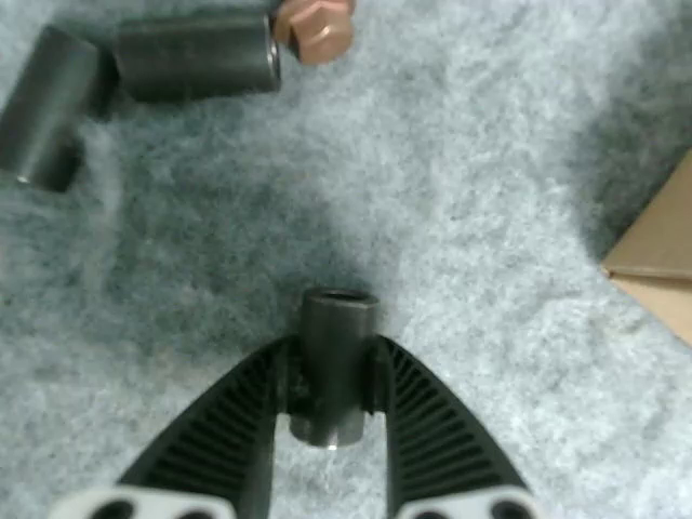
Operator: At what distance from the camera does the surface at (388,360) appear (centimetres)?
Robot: around 11 centimetres
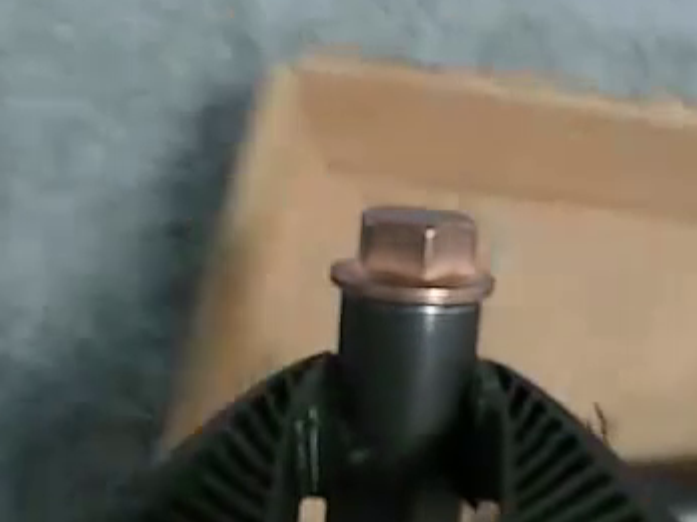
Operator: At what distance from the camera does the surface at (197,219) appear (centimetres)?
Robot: around 23 centimetres
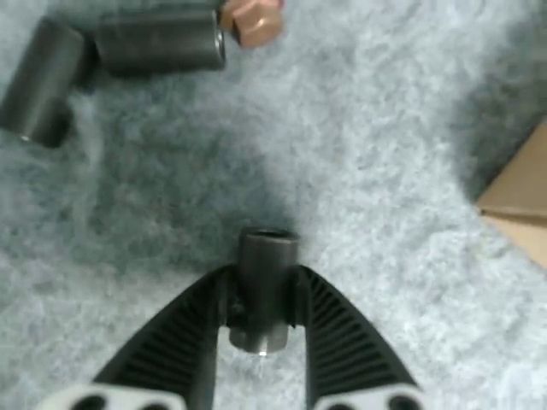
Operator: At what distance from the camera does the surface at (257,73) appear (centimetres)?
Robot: around 12 centimetres
